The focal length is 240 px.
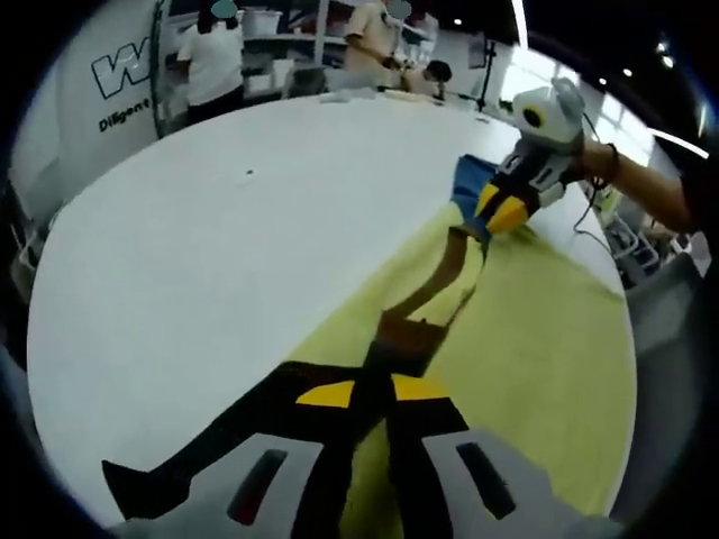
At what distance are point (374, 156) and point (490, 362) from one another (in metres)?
0.33

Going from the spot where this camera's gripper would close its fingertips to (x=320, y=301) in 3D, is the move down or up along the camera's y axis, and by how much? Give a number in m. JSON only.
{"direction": "up", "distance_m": 0.028}

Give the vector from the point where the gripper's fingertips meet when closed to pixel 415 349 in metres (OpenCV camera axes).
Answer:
(0.033, -0.002, 0.013)

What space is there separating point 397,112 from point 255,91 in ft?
5.69

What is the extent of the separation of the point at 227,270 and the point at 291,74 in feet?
6.01

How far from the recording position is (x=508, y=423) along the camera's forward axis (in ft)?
0.36

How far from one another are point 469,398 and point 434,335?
0.05 meters

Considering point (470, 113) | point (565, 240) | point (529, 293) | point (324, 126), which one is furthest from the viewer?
point (470, 113)

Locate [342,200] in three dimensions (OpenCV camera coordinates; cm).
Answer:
(-2.4, -7.4, 25.1)

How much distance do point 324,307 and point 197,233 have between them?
0.16 metres

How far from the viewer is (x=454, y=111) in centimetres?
104.0

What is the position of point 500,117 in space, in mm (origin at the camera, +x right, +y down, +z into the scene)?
(1766, -1973, 2261)

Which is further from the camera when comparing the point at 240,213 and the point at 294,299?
the point at 240,213

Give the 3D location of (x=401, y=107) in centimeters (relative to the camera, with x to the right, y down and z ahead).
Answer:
(15.3, -66.7, 81.1)

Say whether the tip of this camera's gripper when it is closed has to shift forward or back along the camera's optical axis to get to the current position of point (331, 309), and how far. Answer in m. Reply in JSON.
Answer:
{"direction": "forward", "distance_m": 0.035}

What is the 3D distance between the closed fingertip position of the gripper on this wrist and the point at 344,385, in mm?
30

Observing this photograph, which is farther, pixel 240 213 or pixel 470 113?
pixel 470 113

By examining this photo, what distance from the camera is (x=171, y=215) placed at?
0.21m

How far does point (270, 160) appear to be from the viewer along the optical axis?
31.6 cm

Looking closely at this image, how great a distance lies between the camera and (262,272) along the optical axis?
0.569ft

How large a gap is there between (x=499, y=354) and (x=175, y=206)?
373mm

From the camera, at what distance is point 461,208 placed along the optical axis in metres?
0.24

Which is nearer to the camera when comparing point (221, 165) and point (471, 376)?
point (471, 376)

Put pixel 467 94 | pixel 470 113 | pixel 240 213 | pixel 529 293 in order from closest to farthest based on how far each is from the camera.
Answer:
pixel 529 293
pixel 240 213
pixel 470 113
pixel 467 94

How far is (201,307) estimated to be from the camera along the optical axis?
14.5 cm

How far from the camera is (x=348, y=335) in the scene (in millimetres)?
141

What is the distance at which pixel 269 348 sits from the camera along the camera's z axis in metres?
0.13
